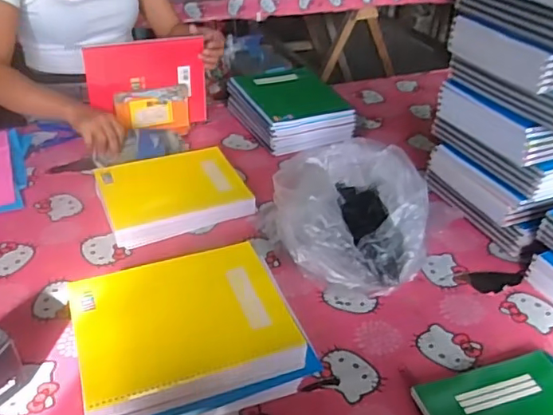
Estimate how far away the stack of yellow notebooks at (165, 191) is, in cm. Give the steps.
Endpoints: (105, 213), (240, 175)
Physical size ≈ 25.6 cm
Apparent size = √((240 - 105)² + (213 - 175)²) = 140 px
Focal length ≈ 540 px
Depth = focal length · physical size / apparent size = 540 · 25.6 / 140 = 98.7 cm
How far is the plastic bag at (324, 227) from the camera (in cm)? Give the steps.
Endpoints: (260, 217), (429, 216)
Physical size ≈ 27.8 cm
Apparent size = √((429 - 260)² + (217 - 216)²) = 169 px
Depth = focal length · physical size / apparent size = 540 · 27.8 / 169 = 88.8 cm
